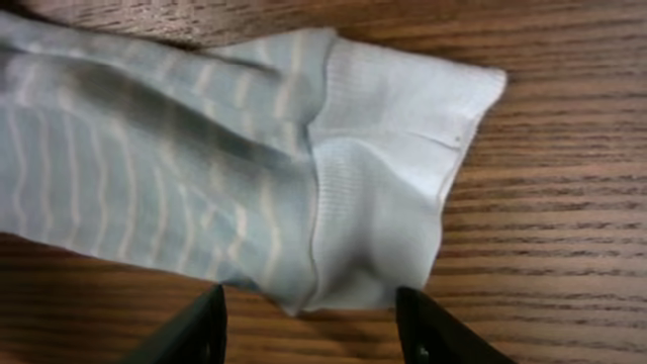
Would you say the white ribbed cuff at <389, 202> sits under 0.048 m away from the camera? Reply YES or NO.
NO
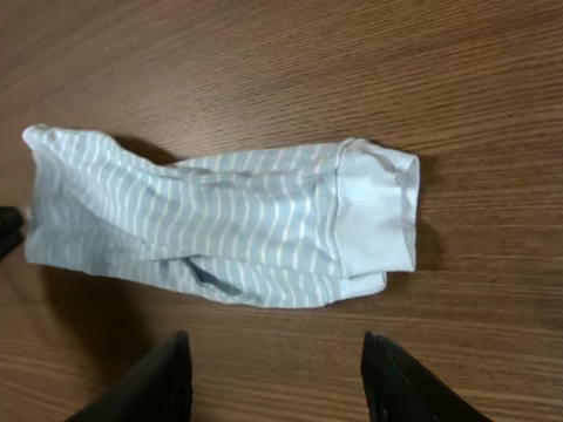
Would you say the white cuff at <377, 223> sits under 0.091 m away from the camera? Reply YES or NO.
NO
